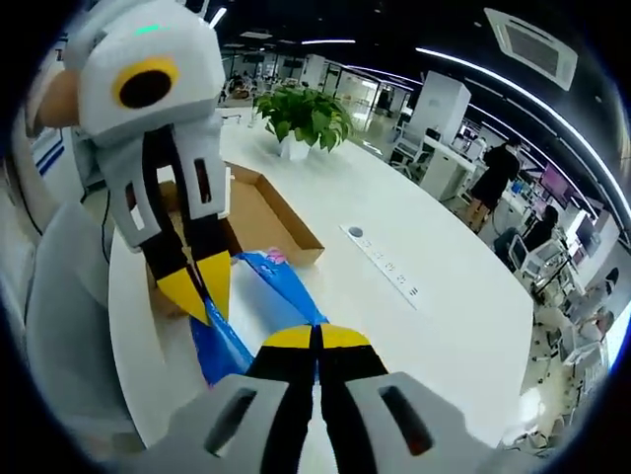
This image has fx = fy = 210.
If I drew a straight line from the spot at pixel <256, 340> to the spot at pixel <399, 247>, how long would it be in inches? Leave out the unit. 19.4
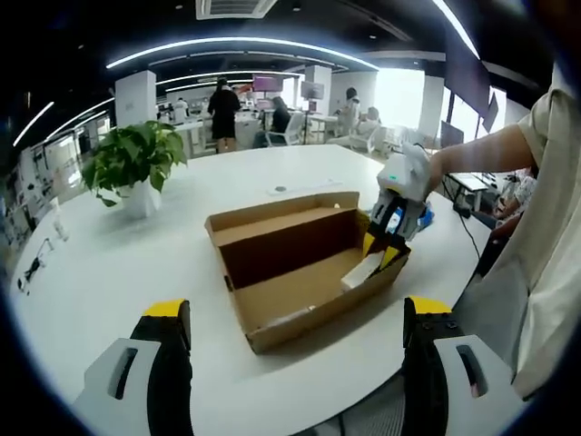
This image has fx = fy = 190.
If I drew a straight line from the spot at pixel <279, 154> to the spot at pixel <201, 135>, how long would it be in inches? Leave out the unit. 96.1
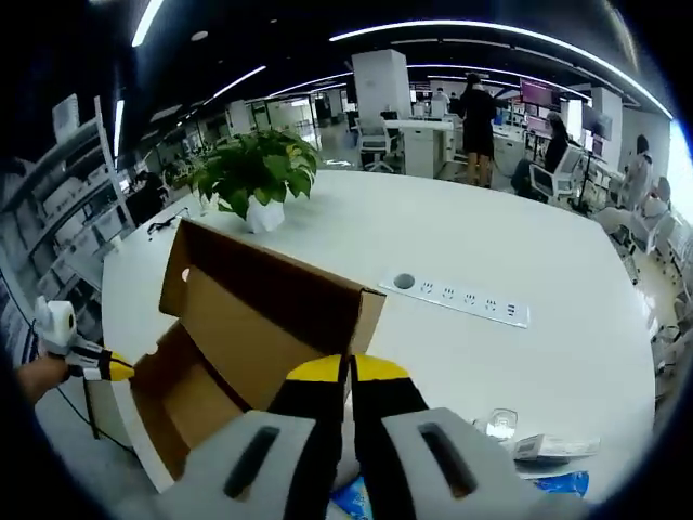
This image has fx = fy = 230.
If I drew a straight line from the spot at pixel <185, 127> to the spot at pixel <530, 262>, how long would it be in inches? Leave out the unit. 294.6
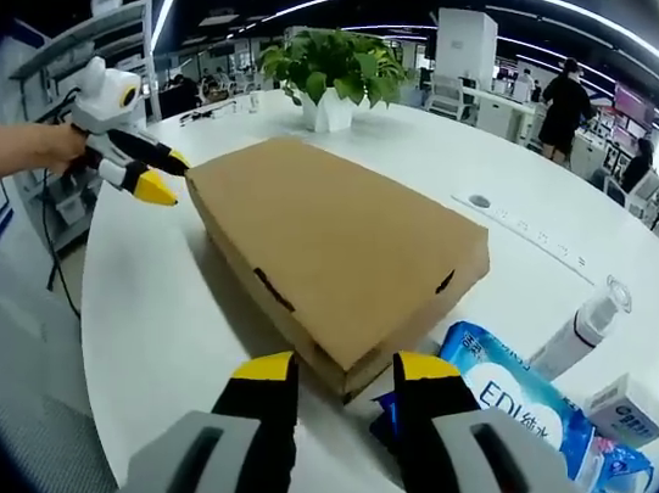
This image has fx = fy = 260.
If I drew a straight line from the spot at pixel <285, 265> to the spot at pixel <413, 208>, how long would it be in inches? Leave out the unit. 4.2
